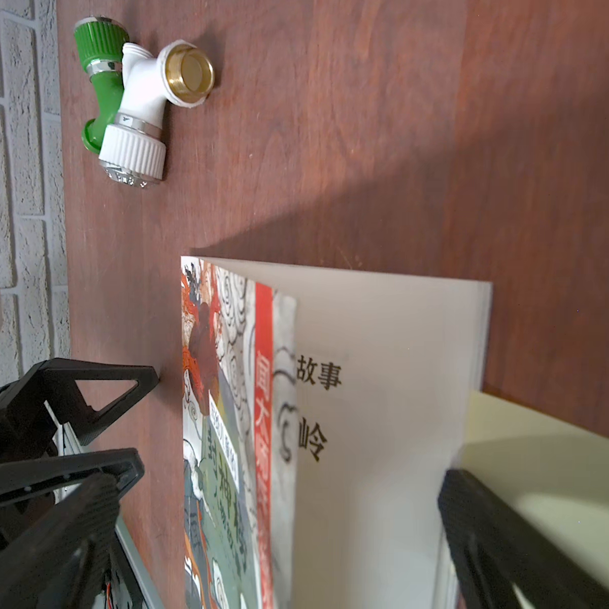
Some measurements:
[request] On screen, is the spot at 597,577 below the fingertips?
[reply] Yes.
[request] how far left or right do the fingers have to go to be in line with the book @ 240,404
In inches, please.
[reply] Left: 0.6 in.
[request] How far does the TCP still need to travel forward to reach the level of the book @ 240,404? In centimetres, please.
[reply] 2.3 cm.
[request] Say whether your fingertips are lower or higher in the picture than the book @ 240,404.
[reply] Lower.
